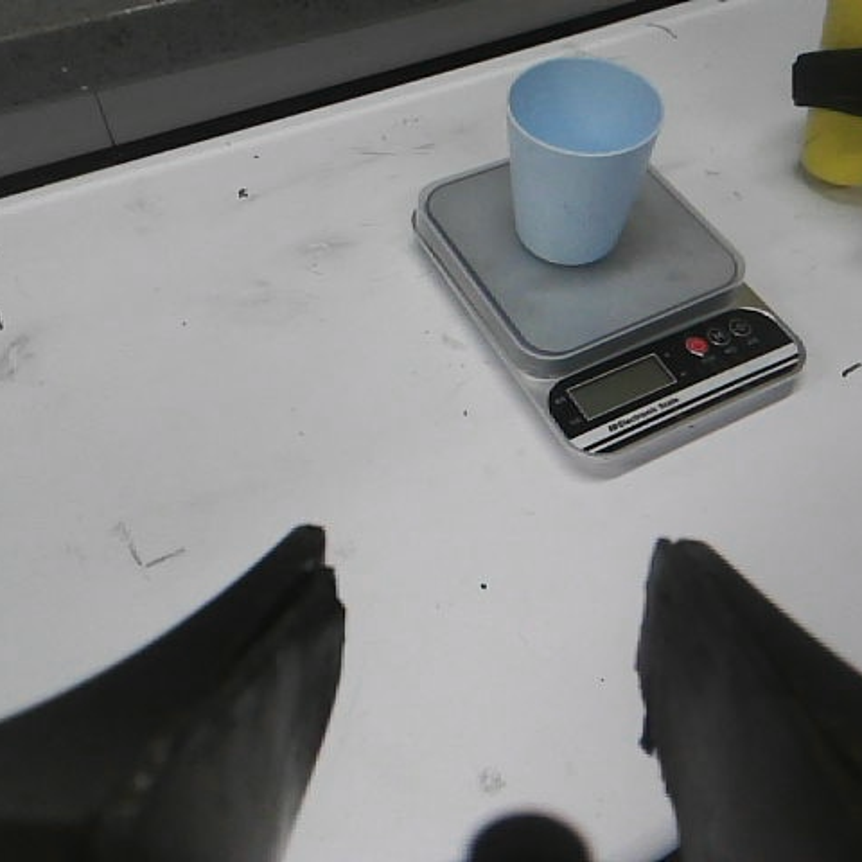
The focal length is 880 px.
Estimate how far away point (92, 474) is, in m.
0.420
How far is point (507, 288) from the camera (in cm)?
45.6
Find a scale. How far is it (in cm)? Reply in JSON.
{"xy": [640, 349], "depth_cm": 45.6}
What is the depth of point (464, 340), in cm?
48.2
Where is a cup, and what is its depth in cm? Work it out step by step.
Position in the image: (584, 124)
Edges: (585, 58), (585, 263)
Apparent size = 263 - 58 = 205 px
Real size ≈ 10.0 cm
Distance = focal length × real size / apparent size = 880 × 10.0 / 205 = 42.9 cm
